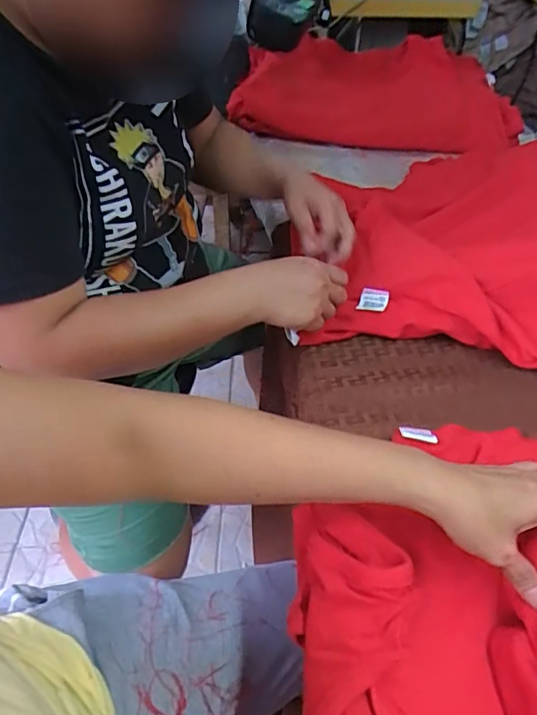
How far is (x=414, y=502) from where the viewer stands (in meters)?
0.370

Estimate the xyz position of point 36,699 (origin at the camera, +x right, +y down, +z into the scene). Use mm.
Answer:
(-164, 241, 372)

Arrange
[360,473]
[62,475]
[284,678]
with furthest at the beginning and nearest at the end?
1. [284,678]
2. [360,473]
3. [62,475]

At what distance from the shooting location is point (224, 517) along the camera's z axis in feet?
3.777

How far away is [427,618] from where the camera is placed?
404 mm

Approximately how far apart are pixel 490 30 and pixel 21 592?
1756mm

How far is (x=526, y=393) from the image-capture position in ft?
1.944

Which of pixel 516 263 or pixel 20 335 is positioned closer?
pixel 20 335

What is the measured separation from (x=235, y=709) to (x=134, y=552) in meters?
0.224

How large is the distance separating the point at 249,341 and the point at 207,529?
0.491 m

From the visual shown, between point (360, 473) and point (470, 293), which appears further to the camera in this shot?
point (470, 293)

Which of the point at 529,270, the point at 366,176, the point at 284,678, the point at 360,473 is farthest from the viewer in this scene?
the point at 366,176

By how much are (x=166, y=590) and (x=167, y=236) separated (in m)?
0.402

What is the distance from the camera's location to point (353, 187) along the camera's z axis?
0.790m

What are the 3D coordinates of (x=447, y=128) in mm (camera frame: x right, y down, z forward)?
(317, -405, 927)

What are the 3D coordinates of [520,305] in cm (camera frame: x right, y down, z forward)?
(28.5, -5.9, 59.7)

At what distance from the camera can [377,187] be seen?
816 mm

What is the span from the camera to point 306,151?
91.5cm

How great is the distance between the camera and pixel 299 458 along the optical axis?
0.363 meters

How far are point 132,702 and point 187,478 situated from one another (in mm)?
263

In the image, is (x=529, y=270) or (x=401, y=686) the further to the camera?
(x=529, y=270)

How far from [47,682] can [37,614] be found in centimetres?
6.3

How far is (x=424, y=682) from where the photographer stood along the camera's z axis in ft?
1.269
